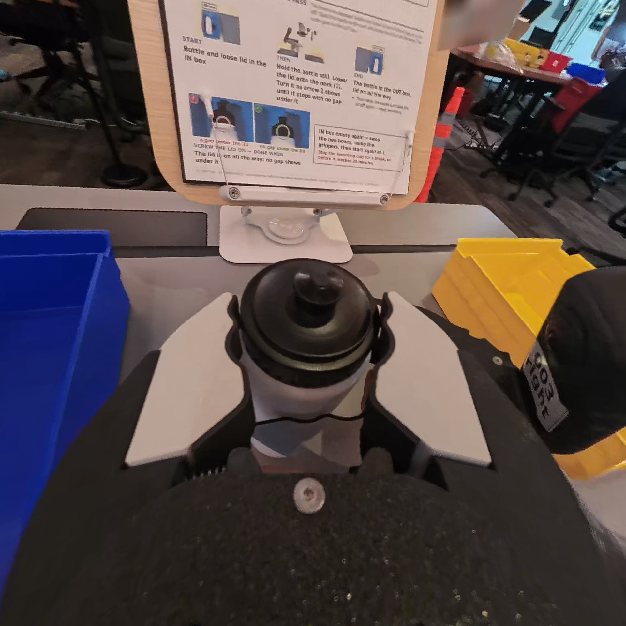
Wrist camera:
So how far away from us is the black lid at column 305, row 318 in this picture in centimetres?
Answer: It's 10.9 cm away.
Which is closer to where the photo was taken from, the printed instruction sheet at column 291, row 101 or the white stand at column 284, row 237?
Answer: The printed instruction sheet is in front.
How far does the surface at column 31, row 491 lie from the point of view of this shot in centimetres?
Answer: I'd estimate 21.5 cm.
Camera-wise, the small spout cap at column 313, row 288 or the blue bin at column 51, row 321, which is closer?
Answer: That would be the small spout cap.
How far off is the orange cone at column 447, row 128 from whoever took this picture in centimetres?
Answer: 158.5 cm.
